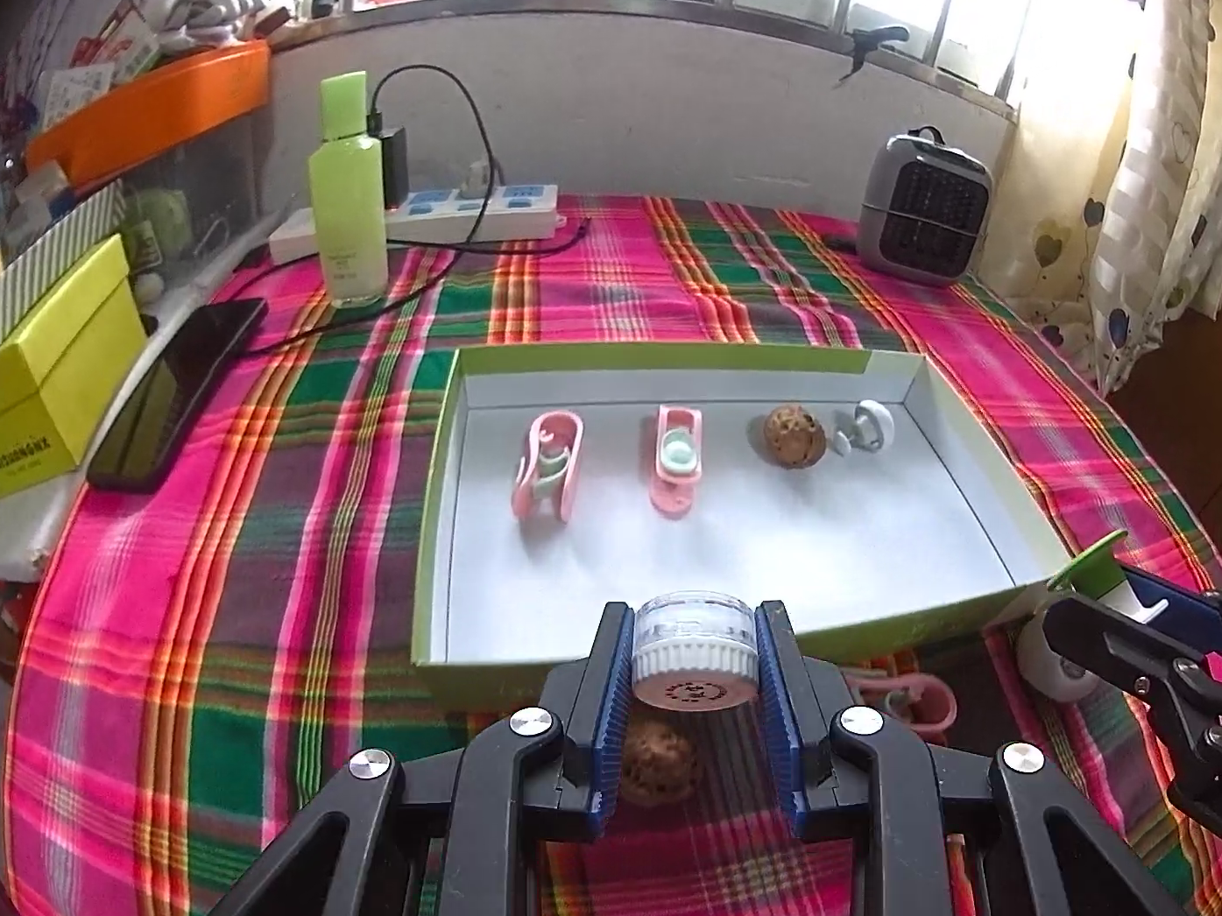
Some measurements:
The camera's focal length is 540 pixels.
Say which is more distant from the camera: the walnut or the tray. Answer in a sentence. Answer: In terms of distance to the camera, between the walnut and the tray the larger belongs to the walnut.
will need to grip the walnut, how wide is it
I need it in m. Answer in a sentence. Answer: The estimated width of the walnut is 0.026 meters.
At what distance from the camera does the plaid cloth appear? I need it in m. Answer in a sentence. Answer: The depth at the plaid cloth is 0.145 meters.
how far the walnut seen at (794, 435) from the tray seen at (435, 517)
I need it in m. Tell me briefly. Answer: Straight-line distance, the walnut to the tray: 0.147 meters.
Checking: how far is the white hook from my camera right now? I need it in m. Answer in a sentence. Answer: The depth of the white hook is 0.250 meters.
Can you measure the plaid cloth seen at (256, 630) to the white hook seen at (865, 426)? I need it in m. Answer in a sentence. Answer: Measured point to point, the plaid cloth and the white hook are 0.278 meters apart.
